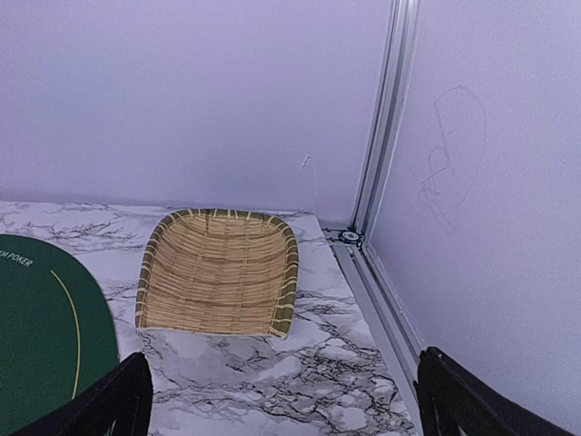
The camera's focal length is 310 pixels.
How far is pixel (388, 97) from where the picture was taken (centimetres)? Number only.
40.7

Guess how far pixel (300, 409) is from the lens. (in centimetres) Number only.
20.9

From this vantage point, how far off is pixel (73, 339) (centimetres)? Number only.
22.4

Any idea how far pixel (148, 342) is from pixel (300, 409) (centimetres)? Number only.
14.1

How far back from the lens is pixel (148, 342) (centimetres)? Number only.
24.4

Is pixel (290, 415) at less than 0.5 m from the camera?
Yes

